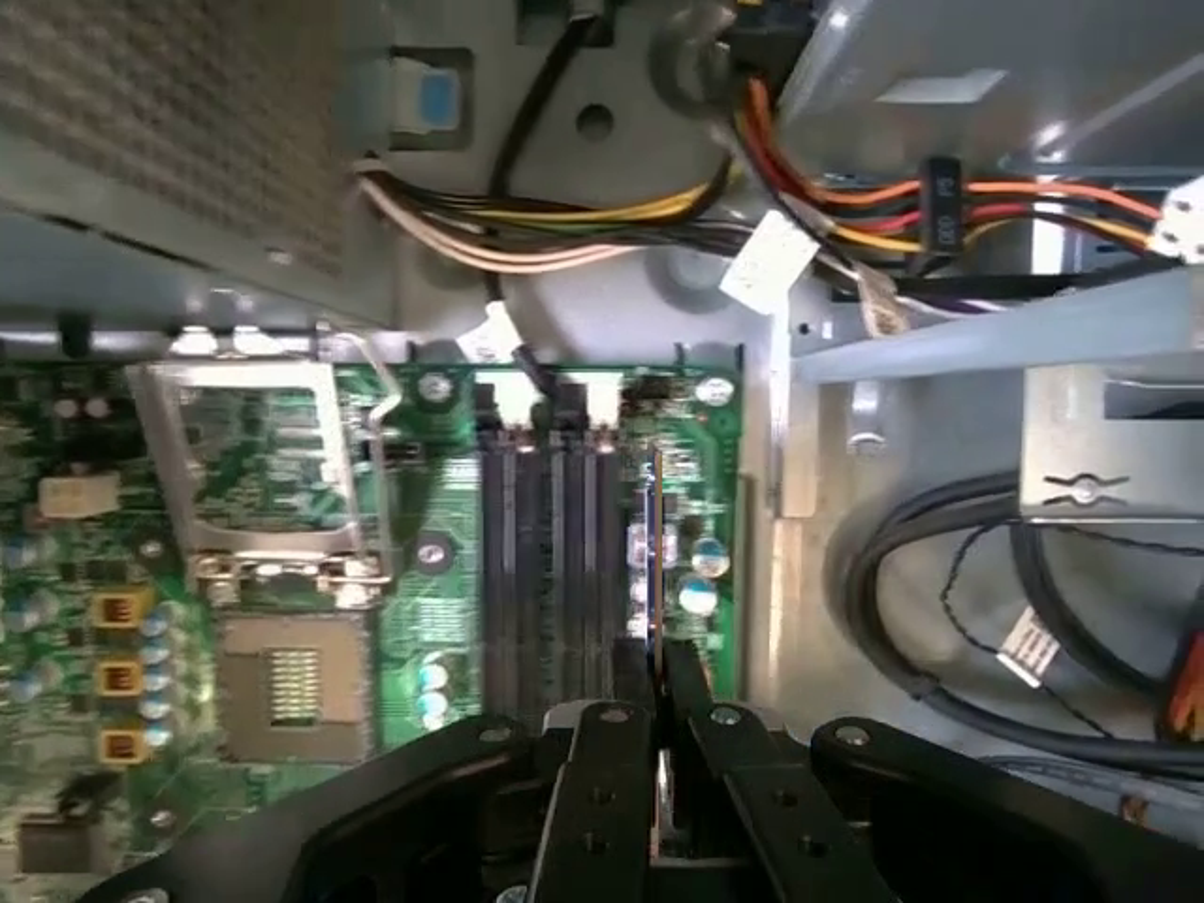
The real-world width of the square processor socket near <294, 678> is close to 1.6 inches.
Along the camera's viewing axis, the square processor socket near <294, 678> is 7.8 inches out.
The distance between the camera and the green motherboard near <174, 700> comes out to 7.8 inches.
